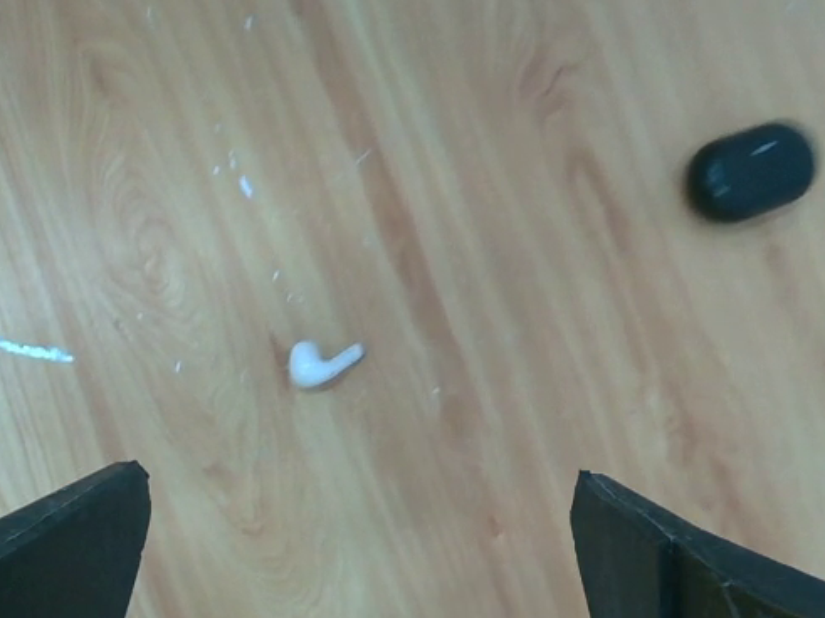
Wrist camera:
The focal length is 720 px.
- am i left of the white earbud located at (311,370)
Answer yes or no.
- No
- How far to go forward till I'm level with the white earbud located at (311,370)? Tell me briefly.
- About 108 mm, forward only.
